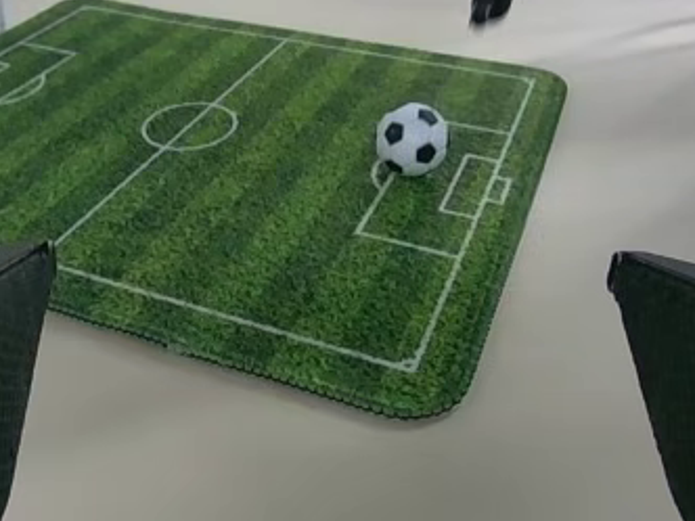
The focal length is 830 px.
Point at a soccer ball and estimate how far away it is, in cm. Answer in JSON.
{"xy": [411, 139], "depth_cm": 25.4}
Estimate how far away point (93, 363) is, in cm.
19.1
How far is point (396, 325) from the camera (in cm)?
19.8
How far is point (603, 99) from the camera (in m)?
0.305
